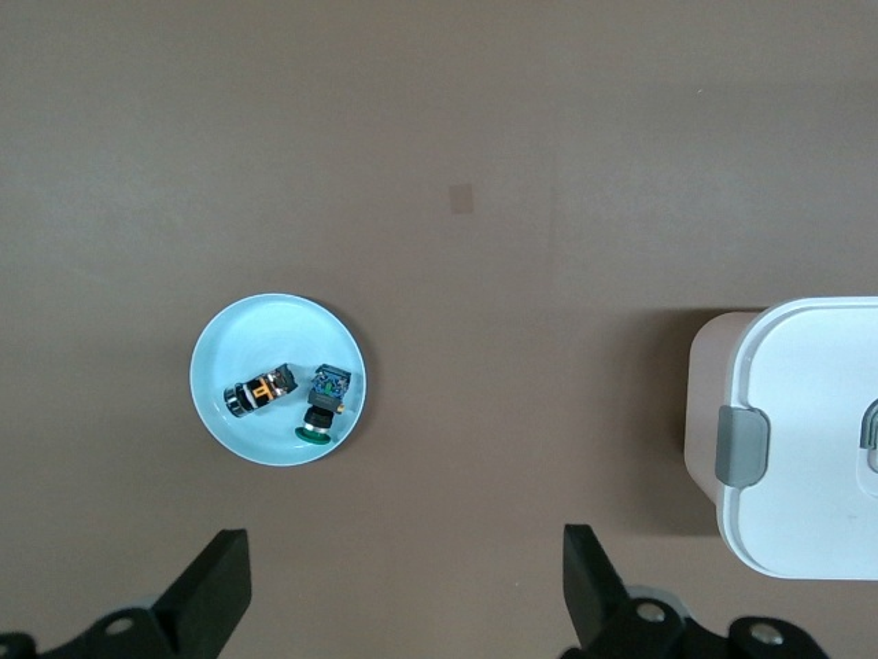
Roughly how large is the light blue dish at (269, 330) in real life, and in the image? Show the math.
Physical size ≈ 18.7 cm
Opposite edges: (215, 317), (341, 443)
Size in the image = √((341 - 215)² + (443 - 317)²) = 178 px
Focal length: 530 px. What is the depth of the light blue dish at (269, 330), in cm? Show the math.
Depth = focal length × physical size / size in the image = 530 × 18.7 / 178 = 55.7 cm
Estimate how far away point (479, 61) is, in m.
0.532
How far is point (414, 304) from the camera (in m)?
0.564
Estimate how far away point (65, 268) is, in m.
0.560
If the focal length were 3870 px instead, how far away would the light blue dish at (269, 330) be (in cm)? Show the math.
Depth = focal length × physical size / size in the image = 3870 × 18.7 / 178 = 406.6 cm
